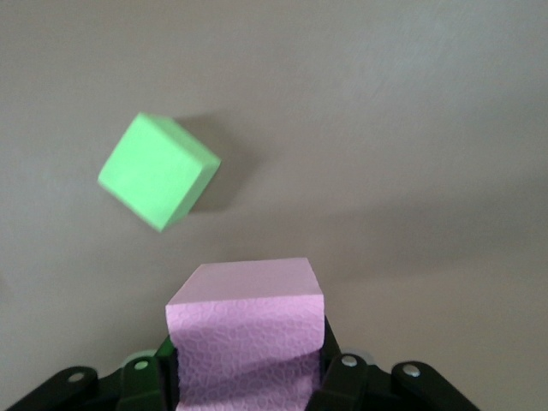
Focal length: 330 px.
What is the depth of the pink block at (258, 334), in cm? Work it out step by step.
True span ≈ 5.9 cm
Edge pixels: (169, 334), (323, 334)
Apparent span = 323 − 169 = 154 px
Distance = focal length × true span / apparent span = 330 × 5.9 / 154 = 12.6 cm
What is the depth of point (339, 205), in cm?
29.0
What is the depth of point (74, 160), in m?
0.303
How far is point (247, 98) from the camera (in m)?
0.281
